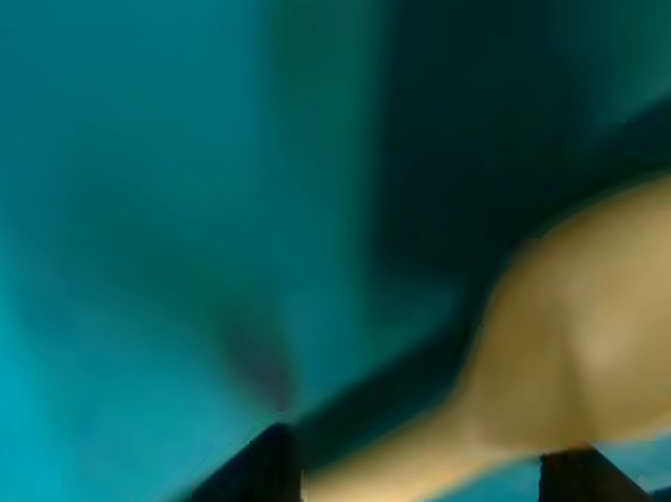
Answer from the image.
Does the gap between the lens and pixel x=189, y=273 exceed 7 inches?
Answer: No
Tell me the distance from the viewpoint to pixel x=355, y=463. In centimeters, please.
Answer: About 10.4 centimeters
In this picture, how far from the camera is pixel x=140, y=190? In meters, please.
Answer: About 0.088 meters
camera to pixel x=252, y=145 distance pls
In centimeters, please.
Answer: About 8.0 centimeters
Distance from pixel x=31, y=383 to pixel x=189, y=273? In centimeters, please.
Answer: About 4.6 centimeters
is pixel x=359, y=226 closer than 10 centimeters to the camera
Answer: Yes
